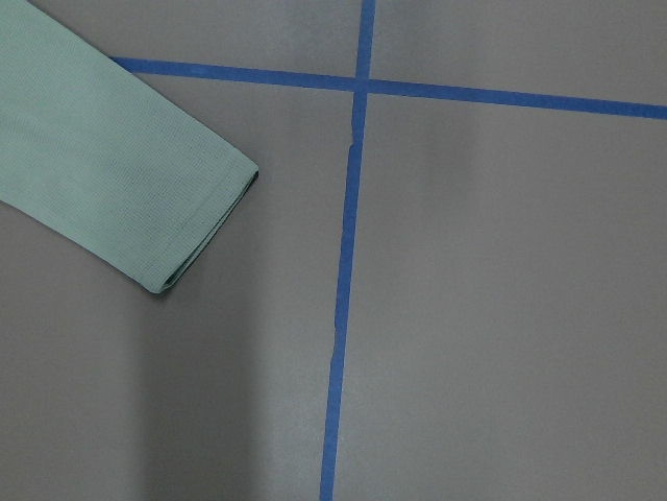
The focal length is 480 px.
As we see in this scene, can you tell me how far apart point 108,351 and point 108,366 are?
12 mm

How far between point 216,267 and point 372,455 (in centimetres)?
18.7

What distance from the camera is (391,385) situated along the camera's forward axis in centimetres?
37.0

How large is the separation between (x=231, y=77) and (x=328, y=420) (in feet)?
0.878

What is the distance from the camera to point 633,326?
371mm

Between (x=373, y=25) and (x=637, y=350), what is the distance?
1.045ft

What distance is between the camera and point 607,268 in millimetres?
369

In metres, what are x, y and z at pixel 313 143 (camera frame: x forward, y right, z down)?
(0.360, -0.016, -0.079)

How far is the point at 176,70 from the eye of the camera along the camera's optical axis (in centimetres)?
35.5

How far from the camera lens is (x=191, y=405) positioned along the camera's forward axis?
36.7cm

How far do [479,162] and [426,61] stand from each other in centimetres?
8.5

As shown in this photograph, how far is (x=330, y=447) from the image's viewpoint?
1.218 feet

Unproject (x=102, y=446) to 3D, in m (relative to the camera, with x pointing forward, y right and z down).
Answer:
(0.367, -0.177, 0.150)

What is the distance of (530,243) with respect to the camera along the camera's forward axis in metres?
0.367

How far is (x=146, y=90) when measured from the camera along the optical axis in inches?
13.96

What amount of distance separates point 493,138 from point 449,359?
171 millimetres

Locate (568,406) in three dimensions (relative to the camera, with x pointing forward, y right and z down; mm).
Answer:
(374, 181, 122)

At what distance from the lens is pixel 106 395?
365mm
